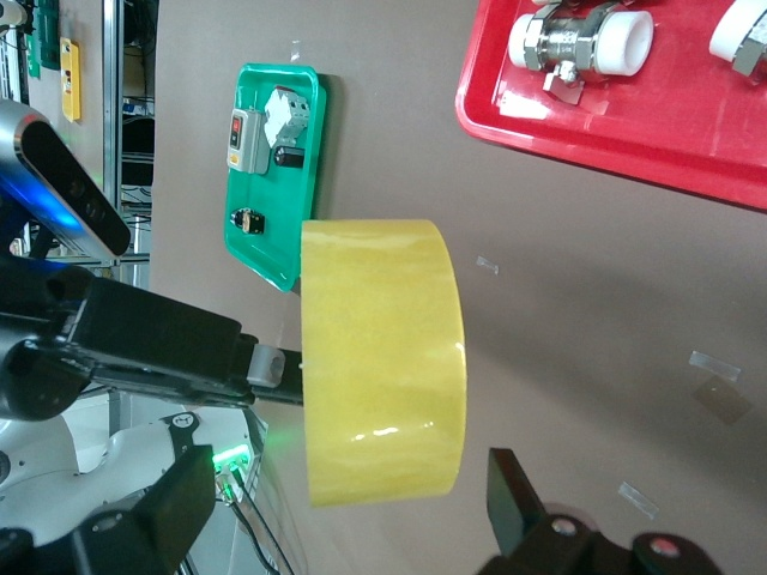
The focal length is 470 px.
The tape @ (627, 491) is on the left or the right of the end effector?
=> Right
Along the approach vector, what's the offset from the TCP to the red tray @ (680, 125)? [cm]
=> 18.8 cm
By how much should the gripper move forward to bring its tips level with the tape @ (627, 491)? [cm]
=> 20.5 cm
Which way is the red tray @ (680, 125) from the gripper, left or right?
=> Right
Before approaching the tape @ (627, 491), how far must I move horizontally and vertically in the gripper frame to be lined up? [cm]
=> Right by 21.5 cm, then down by 13.5 cm
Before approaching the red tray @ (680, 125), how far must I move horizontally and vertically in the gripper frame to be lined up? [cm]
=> Right by 22.6 cm, then up by 15.8 cm
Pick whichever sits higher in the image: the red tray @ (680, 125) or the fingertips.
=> The red tray @ (680, 125)
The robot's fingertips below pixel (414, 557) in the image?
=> No
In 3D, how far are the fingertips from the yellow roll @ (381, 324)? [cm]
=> 6.0 cm
